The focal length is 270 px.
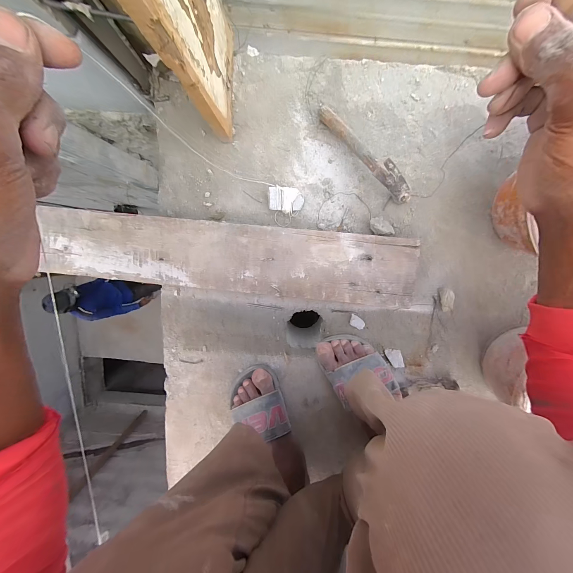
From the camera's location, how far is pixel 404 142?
1.531 feet

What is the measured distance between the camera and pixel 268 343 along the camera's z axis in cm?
53.2

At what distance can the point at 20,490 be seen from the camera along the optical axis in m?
0.175

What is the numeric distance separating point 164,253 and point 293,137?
30.7 centimetres

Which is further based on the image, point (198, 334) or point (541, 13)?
point (198, 334)

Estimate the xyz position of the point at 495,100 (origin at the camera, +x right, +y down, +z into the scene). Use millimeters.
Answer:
(151, -135, 192)

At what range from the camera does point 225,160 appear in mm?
477

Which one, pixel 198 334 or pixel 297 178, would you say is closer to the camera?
pixel 297 178

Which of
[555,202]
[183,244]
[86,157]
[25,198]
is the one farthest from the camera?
[183,244]

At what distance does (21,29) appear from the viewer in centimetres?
12.6

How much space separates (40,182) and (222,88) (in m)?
0.343

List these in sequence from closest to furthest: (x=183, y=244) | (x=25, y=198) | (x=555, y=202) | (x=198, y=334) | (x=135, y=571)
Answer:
(x=25, y=198) < (x=135, y=571) < (x=555, y=202) < (x=183, y=244) < (x=198, y=334)

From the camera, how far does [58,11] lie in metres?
0.313

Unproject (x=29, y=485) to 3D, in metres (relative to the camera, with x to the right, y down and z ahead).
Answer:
(-0.175, 0.136, 0.181)

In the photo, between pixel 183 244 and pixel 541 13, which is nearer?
pixel 541 13

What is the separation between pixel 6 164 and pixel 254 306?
41.8 centimetres

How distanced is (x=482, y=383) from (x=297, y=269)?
426mm

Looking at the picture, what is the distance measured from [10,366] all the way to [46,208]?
416mm

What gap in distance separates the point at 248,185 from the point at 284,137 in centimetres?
10.5

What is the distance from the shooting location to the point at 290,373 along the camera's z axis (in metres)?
0.540

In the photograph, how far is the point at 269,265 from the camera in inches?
17.68

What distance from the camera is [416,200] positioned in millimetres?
475

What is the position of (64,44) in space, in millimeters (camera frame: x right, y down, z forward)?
(-116, -127, 139)
